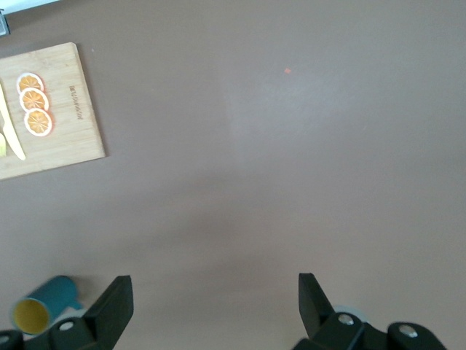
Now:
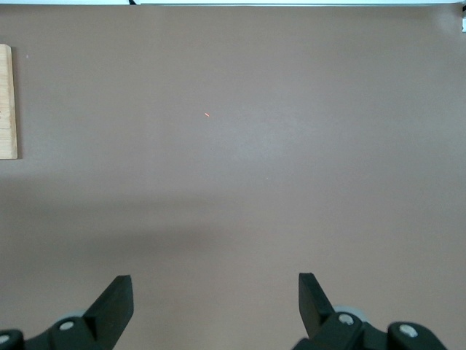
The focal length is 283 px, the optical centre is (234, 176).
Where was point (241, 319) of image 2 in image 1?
[357, 281]
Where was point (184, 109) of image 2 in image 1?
[262, 69]
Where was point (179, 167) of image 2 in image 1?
[267, 133]
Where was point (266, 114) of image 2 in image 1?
[353, 56]
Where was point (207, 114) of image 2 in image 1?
[287, 70]
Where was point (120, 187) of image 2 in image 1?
[210, 166]
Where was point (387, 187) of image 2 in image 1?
out of view
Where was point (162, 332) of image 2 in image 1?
[278, 304]
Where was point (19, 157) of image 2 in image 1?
[106, 155]
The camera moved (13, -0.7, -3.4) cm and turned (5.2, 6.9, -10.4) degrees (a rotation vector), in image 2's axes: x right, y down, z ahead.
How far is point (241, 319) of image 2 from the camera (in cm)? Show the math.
Match in image 1: (357, 281)
Lens distortion: small
Without the rotation = (357, 281) rotated by (-5.2, -6.9, 10.4) degrees = (300, 324)
Shift in x = 300 − 241 = 59 px
Pixels from centre = 300 − 234 = 66 px
Depth = (focal length × move right − pixels from centre × move ahead) ÷ shift = (283 × 13 − 66 × (-3.4)) ÷ 59 = (3679 − (-224.4)) ÷ 59 = 3903.4 ÷ 59 = 66.2 cm
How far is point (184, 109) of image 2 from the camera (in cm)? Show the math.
Match in image 1: (262, 69)
Lens distortion: small
Without the rotation = (262, 69) rotated by (-5.2, -6.9, 10.4) degrees = (244, 102)
Shift in x = 244 − 184 = 60 px
Pixels from centre = 244 − 234 = 10 px
Depth = (focal length × move right − pixels from centre × move ahead) ÷ shift = (283 × 13 − 10 × (-3.4)) ÷ 60 = (3679 − (-34)) ÷ 60 = 3713 ÷ 60 = 61.9 cm
